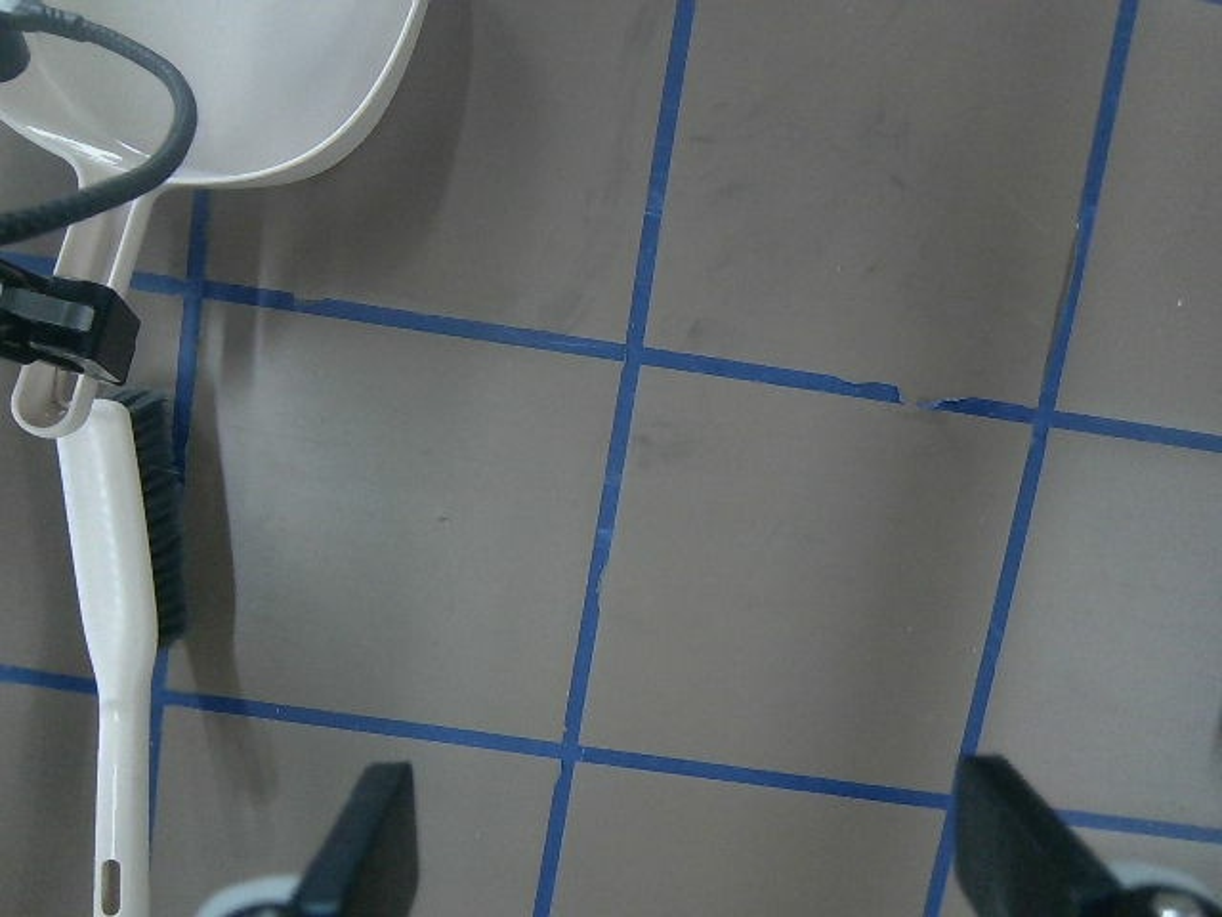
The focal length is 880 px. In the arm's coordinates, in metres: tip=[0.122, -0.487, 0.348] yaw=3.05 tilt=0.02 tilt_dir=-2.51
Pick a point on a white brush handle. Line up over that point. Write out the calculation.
White brush handle: at (100, 469)
Spot straight below the gripper: (630, 510)
Offset right in the image ≈ -0.266 m
Offset up in the image ≈ 0.035 m
Image right, in the arm's axes = (cos(yaw), sin(yaw)) = (cos(3.05), sin(3.05)) = (-0.996, 0.091)
Image up, in the arm's axes = (-sin(yaw), cos(yaw)) = (-0.091, -0.996)
Move = offset right * image right + offset up * image up = -0.266 * (-0.996, 0.091) + 0.035 * (-0.091, -0.996) = (0.262, -0.059) m
New position = tip + move = (0.122, -0.487) + (0.262, -0.059) = (0.384, -0.546) m
Distance to move = sqrt(0.262^2 + (-0.059)^2) = 0.269 m
Lined up before the move (within 0.02 m)? 0.269 >= 0.02, so no
